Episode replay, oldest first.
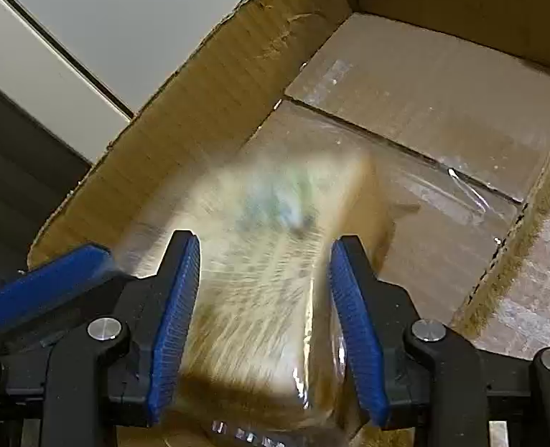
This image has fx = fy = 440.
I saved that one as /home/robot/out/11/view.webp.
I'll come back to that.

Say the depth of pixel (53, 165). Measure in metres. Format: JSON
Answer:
{"estimate_m": 0.381}
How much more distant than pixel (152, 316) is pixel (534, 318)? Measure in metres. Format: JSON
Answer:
{"estimate_m": 0.068}
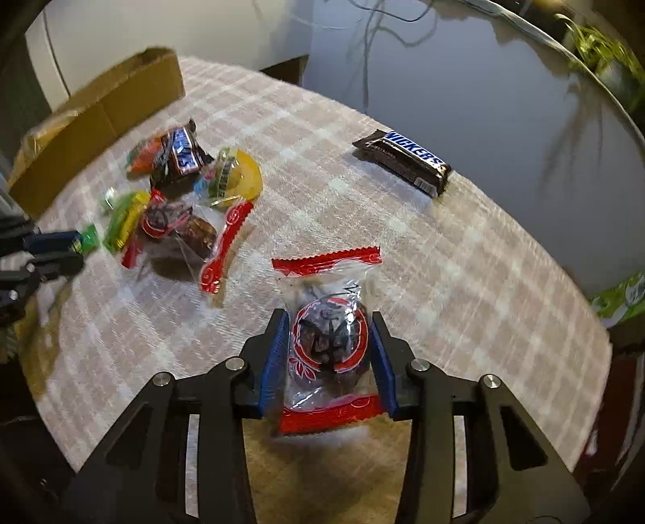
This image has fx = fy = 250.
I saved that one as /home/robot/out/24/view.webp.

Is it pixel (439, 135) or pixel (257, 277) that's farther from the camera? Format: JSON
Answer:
{"estimate": "pixel (439, 135)"}
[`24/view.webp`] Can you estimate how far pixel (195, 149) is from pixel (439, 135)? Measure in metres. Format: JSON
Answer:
{"estimate_m": 0.583}
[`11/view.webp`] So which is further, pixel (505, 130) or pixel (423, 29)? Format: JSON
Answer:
{"estimate": "pixel (423, 29)"}
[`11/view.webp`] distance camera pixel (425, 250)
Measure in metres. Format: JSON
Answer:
{"estimate_m": 0.187}
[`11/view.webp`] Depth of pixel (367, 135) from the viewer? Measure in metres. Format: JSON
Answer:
{"estimate_m": 0.222}
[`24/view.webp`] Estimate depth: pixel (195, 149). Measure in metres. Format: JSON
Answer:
{"estimate_m": 0.160}
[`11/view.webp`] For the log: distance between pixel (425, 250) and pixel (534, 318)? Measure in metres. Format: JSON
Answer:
{"estimate_m": 0.058}
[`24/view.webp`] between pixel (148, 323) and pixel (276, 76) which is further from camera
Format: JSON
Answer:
{"estimate": "pixel (276, 76)"}
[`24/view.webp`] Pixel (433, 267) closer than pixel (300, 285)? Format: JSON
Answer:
{"estimate": false}
